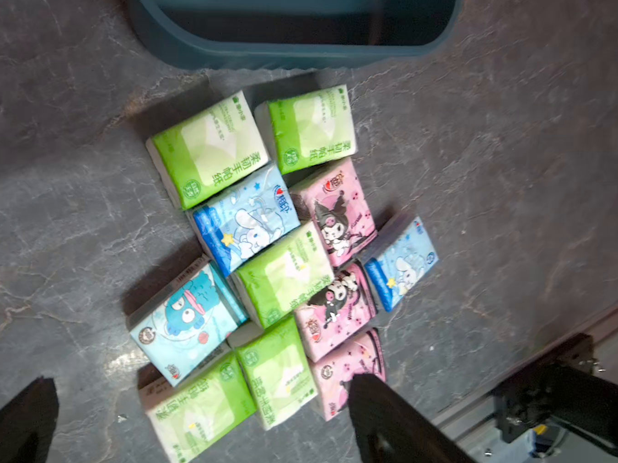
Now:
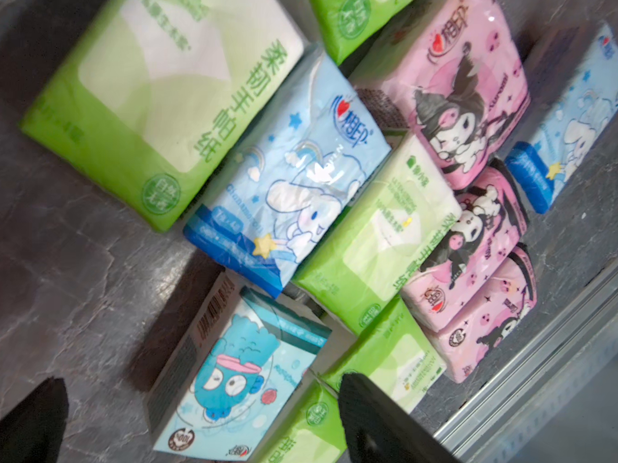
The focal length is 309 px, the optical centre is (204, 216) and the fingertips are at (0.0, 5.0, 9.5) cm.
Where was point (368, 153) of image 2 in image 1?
[287, 218]
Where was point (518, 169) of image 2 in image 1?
[370, 271]
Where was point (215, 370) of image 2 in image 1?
[181, 298]
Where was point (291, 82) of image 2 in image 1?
[259, 170]
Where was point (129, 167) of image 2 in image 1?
[184, 171]
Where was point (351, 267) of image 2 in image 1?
[268, 277]
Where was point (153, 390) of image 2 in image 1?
[133, 313]
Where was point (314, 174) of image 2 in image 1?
[259, 215]
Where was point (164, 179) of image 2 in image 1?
[195, 183]
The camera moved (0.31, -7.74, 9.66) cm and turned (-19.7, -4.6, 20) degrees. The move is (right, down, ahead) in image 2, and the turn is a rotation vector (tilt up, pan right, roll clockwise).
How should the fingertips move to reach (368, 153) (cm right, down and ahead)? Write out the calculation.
In image 1: (287, 218)
Lens distortion: small
Corrected for the turn = (287, 218) rotated by (19.7, 4.6, -20) degrees = (297, 71)
Shift in y = 71 − 153 = -82 px
Pixels from centre = 71 − 216 = -145 px
Depth = (focal length × move down − pixels from centre × move ahead) ÷ shift = (309 × (-7.74) − (-145) × 9.66) ÷ (-82) = (-2391.66 − (-1400.7)) ÷ (-82) = -990.96 ÷ (-82) = 12.1 cm
Right of the camera ≈ 6.5 cm
Down from the camera ≈ -2.3 cm
From the fingertips = (right, down, depth) − fingertips = (6.5, -2.3, 12.1) − (0.0, 5.0, 9.5) = (6.5, -7.3, 2.6) cm
Would closing now pinch that exact spot? no
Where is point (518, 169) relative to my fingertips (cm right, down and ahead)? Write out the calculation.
In image 1: (370, 271)
Lens distortion: small
Corrected for the turn = (370, 271) rotated by (19.7, 4.6, -20) degrees = (400, 96)
Shift in x = 400 − 518 = -118 px
Pixels from centre = 400 − 204 = 196 px
Depth = (focal length × move right − pixels from centre × move ahead) ÷ shift = (309 × 0.31 − 196 × 9.66) ÷ (-118) = (95.79 − 1893.36) ÷ (-118) = -1797.57 ÷ (-118) = 15.2 cm
Right of the camera = (x − centre x) × depth ÷ focal length = (518 − 204) × 15.2 ÷ 309 = 15.4 cm
Down from the camera = (y − centre y) × depth ÷ focal length = (169 − 216) × 15.2 ÷ 309 = -2.3 cm
From the fingertips = (right, down, depth) − fingertips = (15.4, -2.3, 15.2) − (0.0, 5.0, 9.5) = (15.4, -7.3, 5.7) cm
Would closing now pinch that exact spot? no
